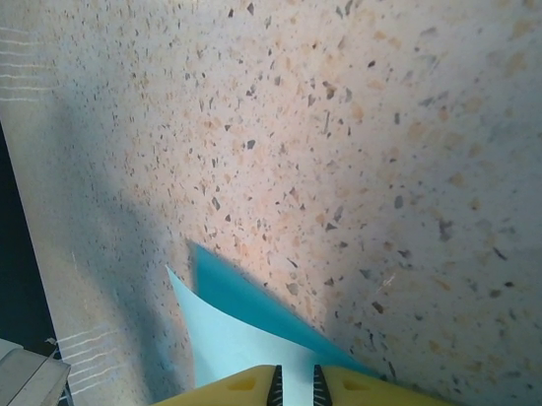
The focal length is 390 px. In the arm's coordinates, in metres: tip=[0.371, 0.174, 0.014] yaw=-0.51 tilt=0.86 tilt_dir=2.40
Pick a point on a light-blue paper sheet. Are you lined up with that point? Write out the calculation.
Light-blue paper sheet: pixel (239, 329)
Where the gripper would land, going straight down: (322, 370)
Offset right in the image ≈ -0.038 m
Offset up in the image ≈ -0.004 m
Image right, in the arm's axes = (cos(yaw), sin(yaw)) = (cos(-0.51), sin(-0.51)) = (0.873, -0.488)
Image up, in the arm's axes = (-sin(yaw), cos(yaw)) = (0.488, 0.873)
Move = offset right * image right + offset up * image up = -0.038 * (0.873, -0.488) + (-0.004) * (0.488, 0.873) = (-0.035, 0.015) m
New position = tip + move = (0.371, 0.174) + (-0.035, 0.015) = (0.336, 0.189) m
Distance to move = sqrt((-0.035)^2 + 0.015^2) = 0.038 m
Lined up (within 0.02 m)? 0.038 >= 0.02, so no
